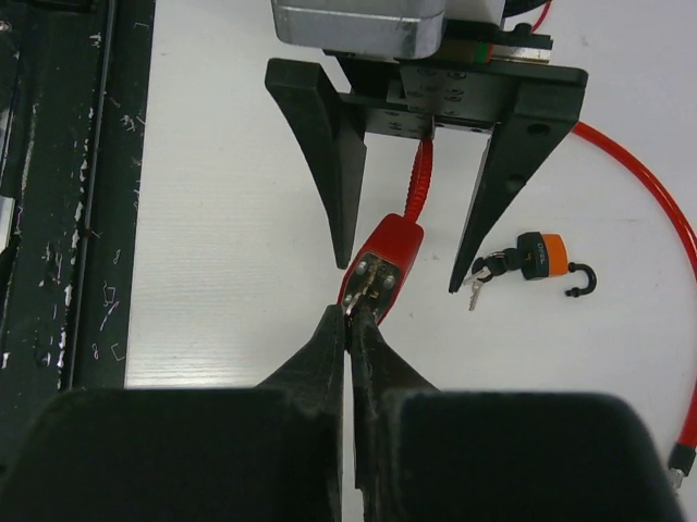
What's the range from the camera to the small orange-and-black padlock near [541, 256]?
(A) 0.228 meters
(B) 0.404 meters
(B)
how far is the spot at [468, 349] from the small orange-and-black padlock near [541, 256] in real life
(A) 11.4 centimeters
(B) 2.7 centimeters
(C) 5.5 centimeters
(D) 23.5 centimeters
(A)
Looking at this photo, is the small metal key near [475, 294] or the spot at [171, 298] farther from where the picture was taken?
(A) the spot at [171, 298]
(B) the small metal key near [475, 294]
(B)
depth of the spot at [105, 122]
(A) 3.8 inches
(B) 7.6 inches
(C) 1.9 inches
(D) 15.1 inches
(D)
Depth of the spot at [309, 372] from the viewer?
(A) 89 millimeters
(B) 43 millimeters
(A)
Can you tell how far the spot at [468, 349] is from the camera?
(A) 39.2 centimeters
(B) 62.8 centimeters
(A)
